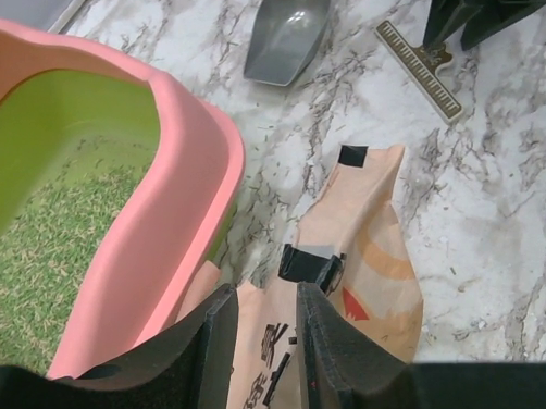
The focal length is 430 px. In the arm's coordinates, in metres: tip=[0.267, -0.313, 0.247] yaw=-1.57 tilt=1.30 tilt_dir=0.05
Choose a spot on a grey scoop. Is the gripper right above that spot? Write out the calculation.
Grey scoop: pixel (294, 13)
Going straight down, the gripper lands at: (292, 330)
Gap right in the picture ≈ -0.012 m
Gap up in the picture ≈ 0.398 m
Picture right, in the arm's axes = (cos(yaw), sin(yaw)) = (cos(-1.57), sin(-1.57)) = (0.001, -1.000)
Picture up, in the arm's axes = (-sin(yaw), cos(yaw)) = (1.000, 0.001)
Move = gap right · picture right + gap up · picture up = -0.012 · (0.001, -1.000) + 0.398 · (1.000, 0.001) = (0.398, 0.012) m
New position = tip + move = (0.267, -0.313) + (0.398, 0.012) = (0.665, -0.301) m
Length of the move = √(0.398² + 0.012²) = 0.398 m
Lined up (within 0.02 m)? 0.398 ≥ 0.02, so no
